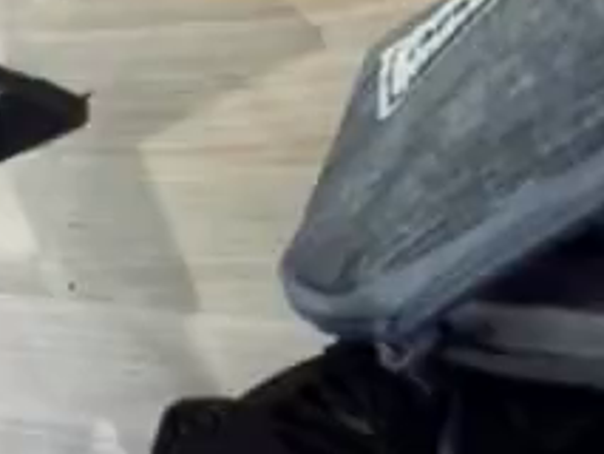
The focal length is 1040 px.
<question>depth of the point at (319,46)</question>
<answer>26.3cm</answer>
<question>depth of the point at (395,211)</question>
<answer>18.5cm</answer>
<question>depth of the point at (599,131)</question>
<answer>16.4cm</answer>
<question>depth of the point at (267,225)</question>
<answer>28.9cm</answer>
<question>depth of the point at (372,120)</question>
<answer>20.9cm</answer>
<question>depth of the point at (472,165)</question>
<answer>17.7cm</answer>
